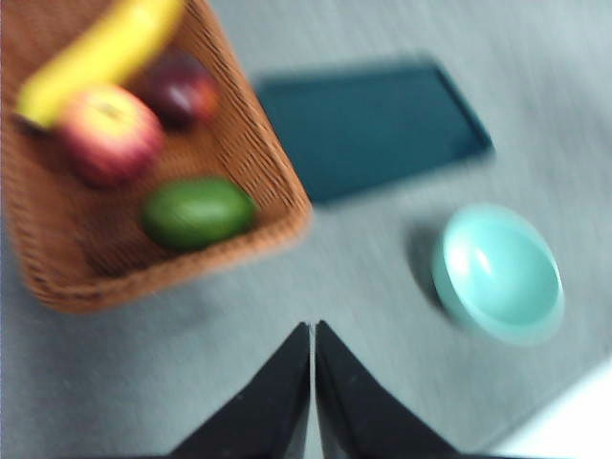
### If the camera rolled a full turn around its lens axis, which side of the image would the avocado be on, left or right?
Left

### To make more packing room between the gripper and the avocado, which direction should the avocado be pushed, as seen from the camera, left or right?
Left

